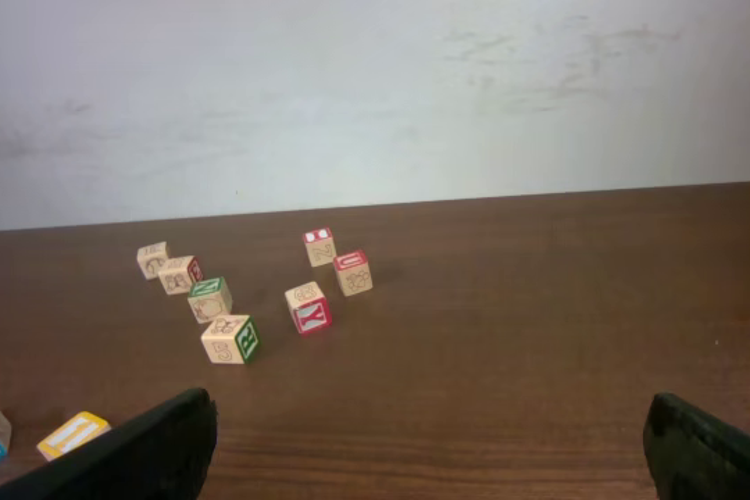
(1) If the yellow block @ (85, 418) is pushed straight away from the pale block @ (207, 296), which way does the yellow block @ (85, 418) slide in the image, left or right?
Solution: left
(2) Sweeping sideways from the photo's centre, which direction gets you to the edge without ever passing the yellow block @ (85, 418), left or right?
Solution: right
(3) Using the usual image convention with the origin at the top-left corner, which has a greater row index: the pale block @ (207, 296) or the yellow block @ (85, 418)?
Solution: the yellow block
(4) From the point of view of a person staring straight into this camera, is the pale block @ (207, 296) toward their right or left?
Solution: right
